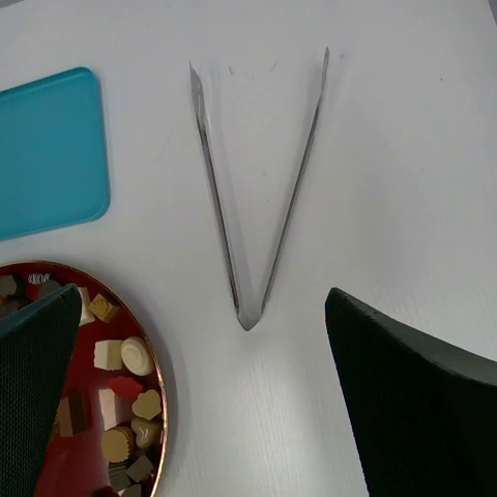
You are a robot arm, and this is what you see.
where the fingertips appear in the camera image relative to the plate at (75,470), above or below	above
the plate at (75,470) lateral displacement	left by 4.8 inches
